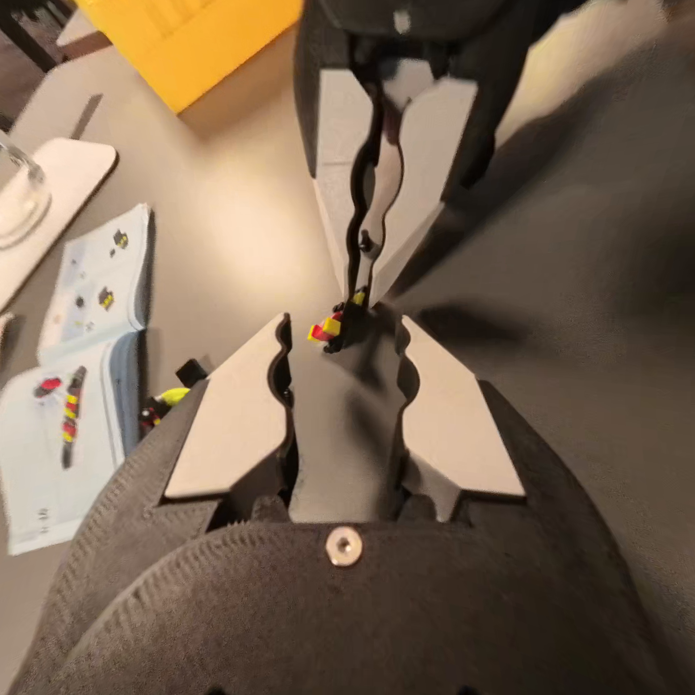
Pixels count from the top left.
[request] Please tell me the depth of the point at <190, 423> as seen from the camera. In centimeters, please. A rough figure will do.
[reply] 8 cm
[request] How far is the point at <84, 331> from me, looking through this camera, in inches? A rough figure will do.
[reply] 9 in
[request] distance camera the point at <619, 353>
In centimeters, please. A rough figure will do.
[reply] 14 cm
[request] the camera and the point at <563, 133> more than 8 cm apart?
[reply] yes
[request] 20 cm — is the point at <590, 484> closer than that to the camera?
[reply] yes
